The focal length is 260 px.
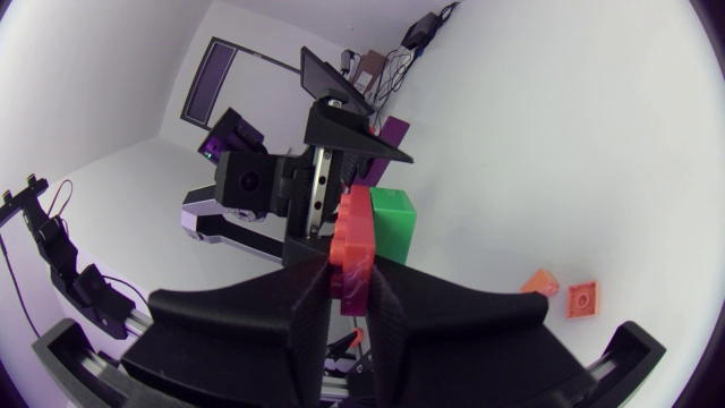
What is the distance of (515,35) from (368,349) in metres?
0.661

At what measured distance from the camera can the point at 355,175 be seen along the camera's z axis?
1037mm

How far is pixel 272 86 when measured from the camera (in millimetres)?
2561

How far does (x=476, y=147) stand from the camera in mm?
410

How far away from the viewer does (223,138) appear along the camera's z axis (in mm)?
219

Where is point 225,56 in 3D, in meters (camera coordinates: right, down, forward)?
(-1.431, -1.518, 2.369)

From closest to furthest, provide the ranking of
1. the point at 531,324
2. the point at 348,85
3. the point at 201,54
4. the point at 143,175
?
1. the point at 531,324
2. the point at 348,85
3. the point at 143,175
4. the point at 201,54

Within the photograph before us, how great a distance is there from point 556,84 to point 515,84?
0.095 meters

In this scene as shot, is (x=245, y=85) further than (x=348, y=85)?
Yes

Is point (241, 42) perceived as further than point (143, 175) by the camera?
Yes

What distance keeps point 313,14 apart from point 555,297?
222.2 centimetres

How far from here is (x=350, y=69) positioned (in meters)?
1.336

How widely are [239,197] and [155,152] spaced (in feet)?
9.636

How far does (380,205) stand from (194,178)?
2609mm

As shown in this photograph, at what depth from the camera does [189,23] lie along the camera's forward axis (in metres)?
1.954

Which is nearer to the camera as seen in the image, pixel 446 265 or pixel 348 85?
pixel 446 265

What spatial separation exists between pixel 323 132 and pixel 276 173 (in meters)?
0.053

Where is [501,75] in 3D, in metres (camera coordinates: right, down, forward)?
(0.283, -0.220, 0.398)

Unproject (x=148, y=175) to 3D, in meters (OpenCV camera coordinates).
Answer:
(-1.877, -0.145, 1.827)

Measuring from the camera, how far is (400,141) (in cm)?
74.7

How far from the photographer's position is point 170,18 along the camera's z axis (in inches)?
63.23

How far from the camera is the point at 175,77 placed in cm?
233.1

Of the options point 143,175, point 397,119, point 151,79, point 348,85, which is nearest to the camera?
point 397,119
